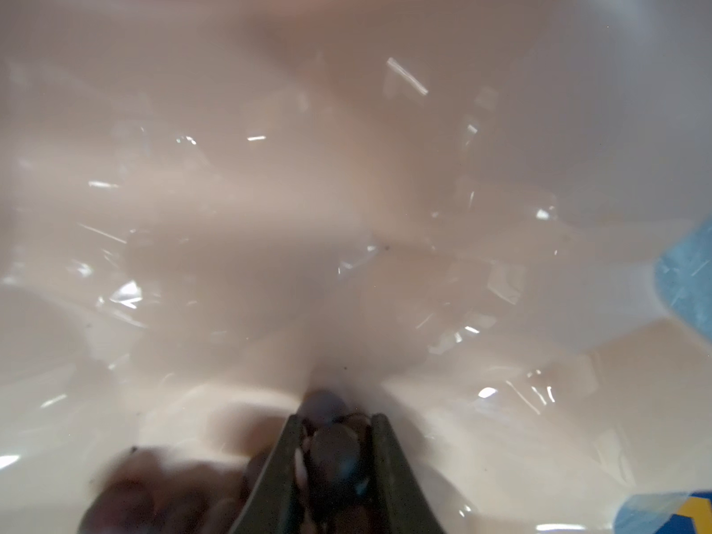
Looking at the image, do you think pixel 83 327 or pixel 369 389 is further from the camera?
pixel 369 389

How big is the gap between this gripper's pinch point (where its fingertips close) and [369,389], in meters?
0.016

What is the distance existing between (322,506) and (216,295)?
0.185 feet

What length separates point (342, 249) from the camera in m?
0.078

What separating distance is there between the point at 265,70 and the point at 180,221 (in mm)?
35

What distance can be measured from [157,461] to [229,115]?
0.325 ft

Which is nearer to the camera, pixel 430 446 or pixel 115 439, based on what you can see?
pixel 115 439

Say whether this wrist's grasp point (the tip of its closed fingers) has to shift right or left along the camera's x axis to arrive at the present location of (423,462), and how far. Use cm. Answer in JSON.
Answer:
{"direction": "right", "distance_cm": 3.1}

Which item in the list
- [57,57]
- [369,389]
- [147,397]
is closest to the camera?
[57,57]

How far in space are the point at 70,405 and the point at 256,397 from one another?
0.046 metres

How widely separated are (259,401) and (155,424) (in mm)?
30

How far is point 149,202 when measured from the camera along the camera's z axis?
0.062m

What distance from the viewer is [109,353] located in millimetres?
71

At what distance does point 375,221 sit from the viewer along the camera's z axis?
7.9 cm

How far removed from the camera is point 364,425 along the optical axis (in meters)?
0.094

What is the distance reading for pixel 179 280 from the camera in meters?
0.069

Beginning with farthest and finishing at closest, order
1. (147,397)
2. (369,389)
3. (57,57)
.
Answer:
(369,389) → (147,397) → (57,57)

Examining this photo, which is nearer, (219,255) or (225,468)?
(219,255)

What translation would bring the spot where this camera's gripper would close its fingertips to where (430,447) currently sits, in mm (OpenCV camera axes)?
(34, 17, 22)

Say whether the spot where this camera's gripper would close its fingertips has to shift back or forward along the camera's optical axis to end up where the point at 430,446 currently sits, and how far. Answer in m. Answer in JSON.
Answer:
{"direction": "forward", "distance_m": 0.022}

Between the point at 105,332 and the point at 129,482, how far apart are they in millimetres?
54

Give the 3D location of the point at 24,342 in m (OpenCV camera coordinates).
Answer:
(-0.073, 0.016, 0.062)

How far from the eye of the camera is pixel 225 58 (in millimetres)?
55

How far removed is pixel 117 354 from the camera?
2.81 inches

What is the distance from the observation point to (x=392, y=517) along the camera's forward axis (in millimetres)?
62

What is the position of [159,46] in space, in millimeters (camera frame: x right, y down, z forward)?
(-36, -38, 53)

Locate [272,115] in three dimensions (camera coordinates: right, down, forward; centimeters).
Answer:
(-1.7, -2.9, 6.1)
